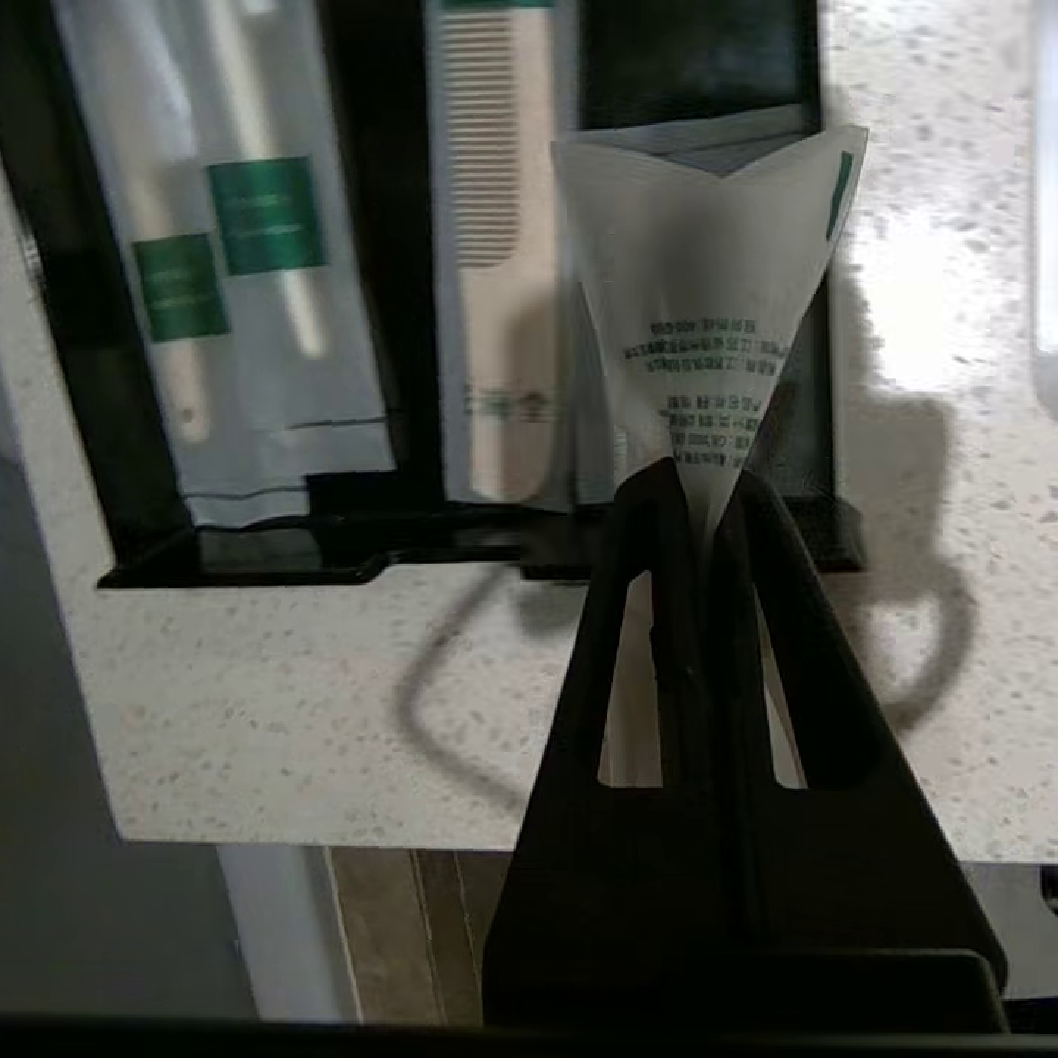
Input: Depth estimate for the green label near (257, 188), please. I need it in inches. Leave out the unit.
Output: 10.0
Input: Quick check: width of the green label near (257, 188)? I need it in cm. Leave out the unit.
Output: 2.7
